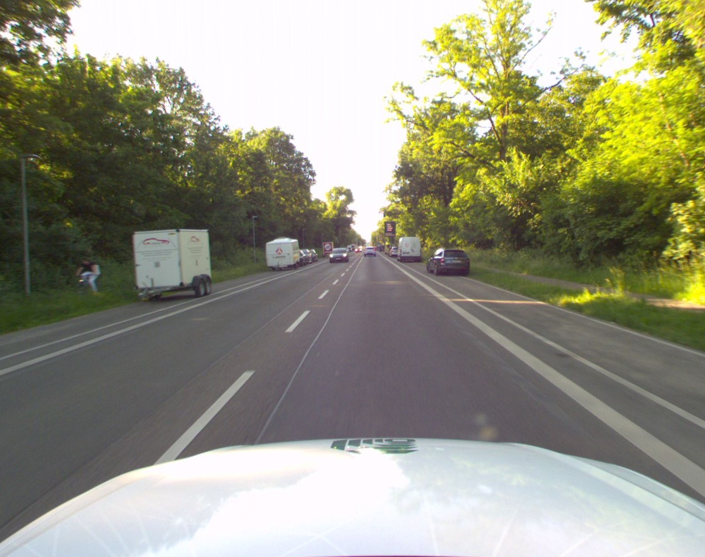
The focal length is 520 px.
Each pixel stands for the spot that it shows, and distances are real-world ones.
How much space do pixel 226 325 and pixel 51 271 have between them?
14.7 meters

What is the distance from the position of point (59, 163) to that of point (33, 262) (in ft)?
48.5

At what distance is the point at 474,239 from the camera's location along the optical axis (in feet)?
159

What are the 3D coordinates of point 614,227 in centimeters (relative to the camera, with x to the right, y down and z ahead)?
(1051, -203, 2031)

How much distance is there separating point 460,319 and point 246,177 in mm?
57582

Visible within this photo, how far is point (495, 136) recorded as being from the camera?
144 ft

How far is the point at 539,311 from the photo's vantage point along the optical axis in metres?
11.8

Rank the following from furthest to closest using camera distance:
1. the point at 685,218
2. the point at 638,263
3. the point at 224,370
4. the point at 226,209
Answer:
the point at 226,209 → the point at 638,263 → the point at 685,218 → the point at 224,370

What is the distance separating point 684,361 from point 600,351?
104 centimetres

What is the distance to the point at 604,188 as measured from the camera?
69.5 feet

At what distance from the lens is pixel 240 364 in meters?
6.92

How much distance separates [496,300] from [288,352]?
809cm

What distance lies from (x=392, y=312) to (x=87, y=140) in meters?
26.1

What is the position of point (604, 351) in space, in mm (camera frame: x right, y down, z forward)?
(3623, 1020, 7397)

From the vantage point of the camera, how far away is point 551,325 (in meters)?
9.77

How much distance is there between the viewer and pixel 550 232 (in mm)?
26224

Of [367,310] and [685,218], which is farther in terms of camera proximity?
[685,218]

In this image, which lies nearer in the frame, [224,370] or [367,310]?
[224,370]

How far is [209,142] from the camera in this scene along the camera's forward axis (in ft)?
187

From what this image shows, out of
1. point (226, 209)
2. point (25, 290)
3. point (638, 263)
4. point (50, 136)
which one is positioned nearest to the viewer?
point (50, 136)

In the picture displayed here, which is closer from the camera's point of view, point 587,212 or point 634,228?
point 634,228

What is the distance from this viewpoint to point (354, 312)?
12.0 metres

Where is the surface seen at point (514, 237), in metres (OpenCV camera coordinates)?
(10.78, -2.72, 33.82)
